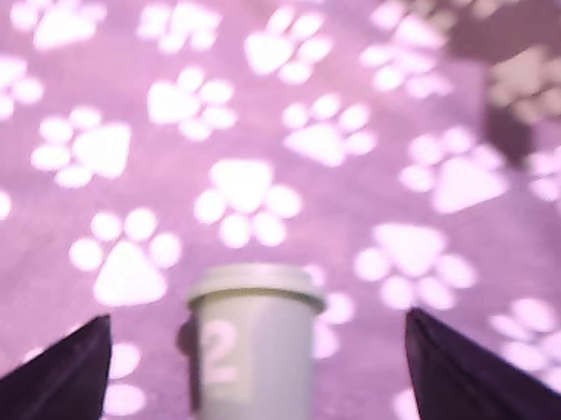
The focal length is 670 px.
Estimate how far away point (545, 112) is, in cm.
20.3
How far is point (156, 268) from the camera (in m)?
0.165
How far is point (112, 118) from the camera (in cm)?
18.6
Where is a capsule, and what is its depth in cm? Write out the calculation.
Position in the image: (254, 384)
Endpoints: (199, 357), (312, 362)
Apparent size = √((312 − 199)² + (362 − 357)²) = 113 px
Actual size ≈ 2.4 cm
Depth = focal length × actual size / apparent size = 670 × 2.4 / 113 = 14.2 cm
